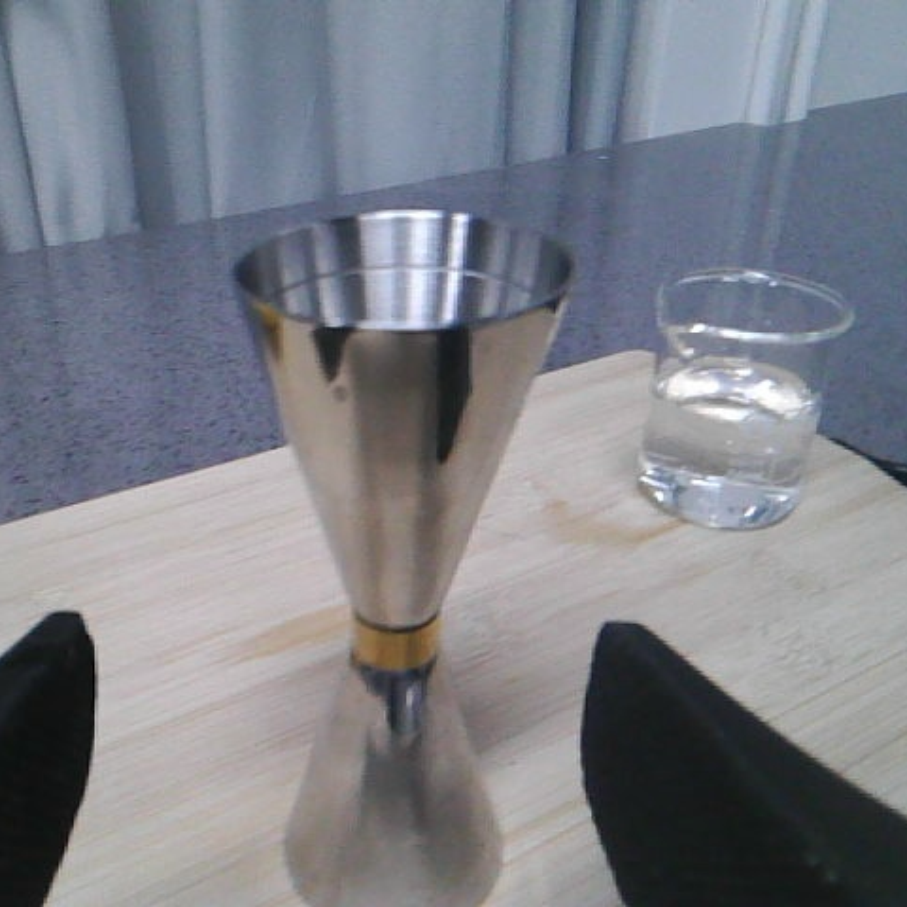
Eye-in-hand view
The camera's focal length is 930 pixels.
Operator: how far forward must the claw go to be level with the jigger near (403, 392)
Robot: Approximately 0.8 centimetres.
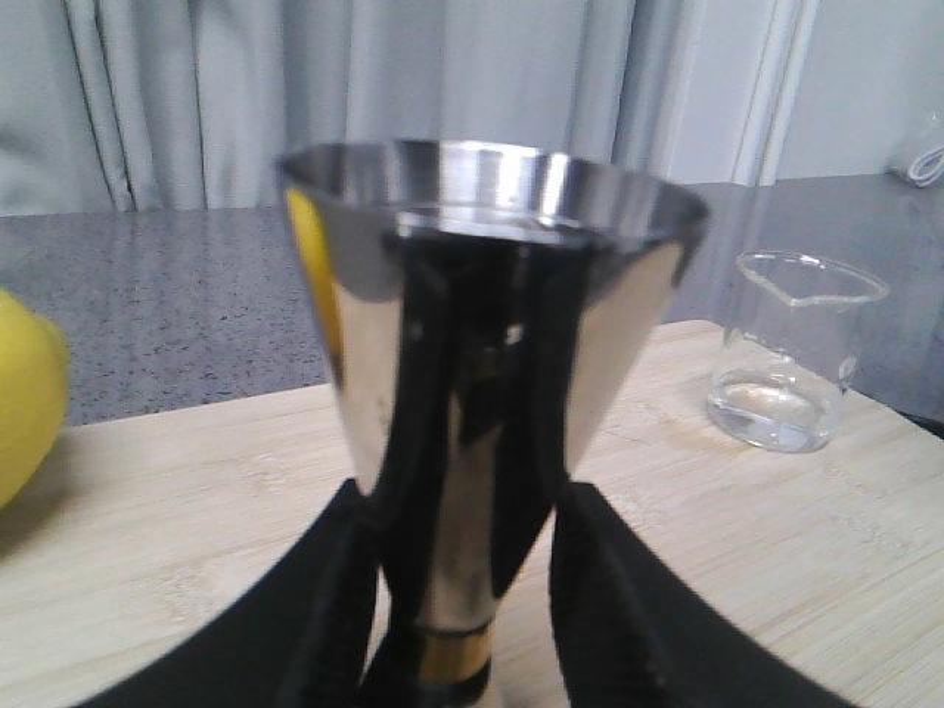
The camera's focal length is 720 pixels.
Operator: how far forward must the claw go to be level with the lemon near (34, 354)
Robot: Approximately 6.1 centimetres.
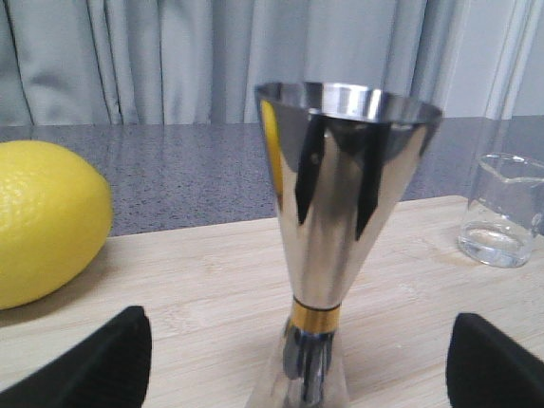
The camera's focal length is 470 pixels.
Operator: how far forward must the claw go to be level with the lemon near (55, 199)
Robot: Approximately 8.3 centimetres.
